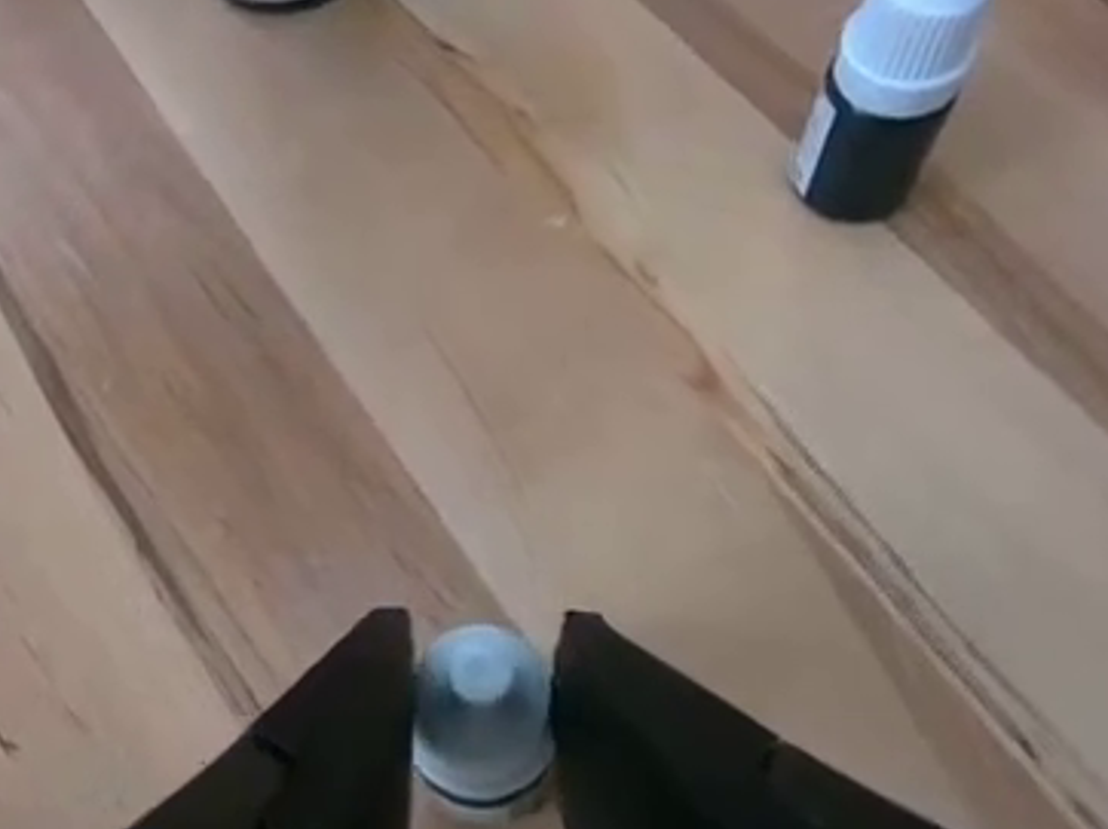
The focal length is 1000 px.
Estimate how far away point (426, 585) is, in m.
0.149
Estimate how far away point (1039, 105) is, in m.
0.171
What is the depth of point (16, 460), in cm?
16.8
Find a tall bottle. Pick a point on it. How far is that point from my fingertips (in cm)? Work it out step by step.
Where the fingertips would meet: at (501, 665), depth ≈ 11.0 cm
Tall bottle: at (901, 68), depth ≈ 13.6 cm
Forward = object depth - fingertip depth = 13.6 - 11.0 = 2.6 cm
Right of the fingertips ≈ 5.8 cm
Down from the fingertips ≈ -7.8 cm
Total distance = sqrt(forward^2 + right^2 + down^2) = sqrt(2.6^2 + 5.8^2 + (-7.8)^2) = 10.1 cm
